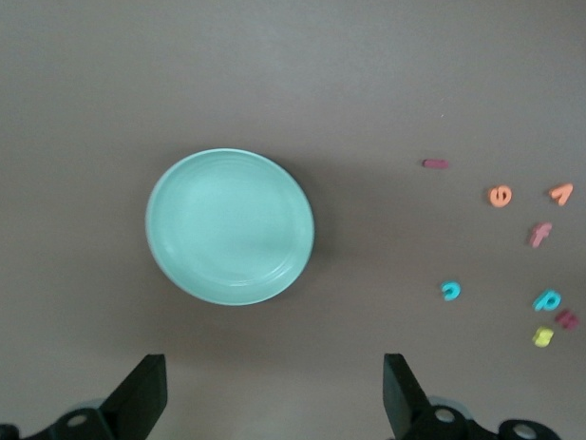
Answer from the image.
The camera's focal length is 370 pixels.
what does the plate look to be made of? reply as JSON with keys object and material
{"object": "plate", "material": "probably plastic or glazed ceramic"}

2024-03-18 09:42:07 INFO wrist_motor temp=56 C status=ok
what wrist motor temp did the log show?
56 C

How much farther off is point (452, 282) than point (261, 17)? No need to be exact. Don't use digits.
nine centimetres

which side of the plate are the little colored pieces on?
The small colored pieces are scattered to the right of the plate.

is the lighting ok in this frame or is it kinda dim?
It's a bit dim and flat, but everything is still easy to make out.

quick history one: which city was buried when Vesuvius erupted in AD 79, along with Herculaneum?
Pompeii was buried in that eruption.

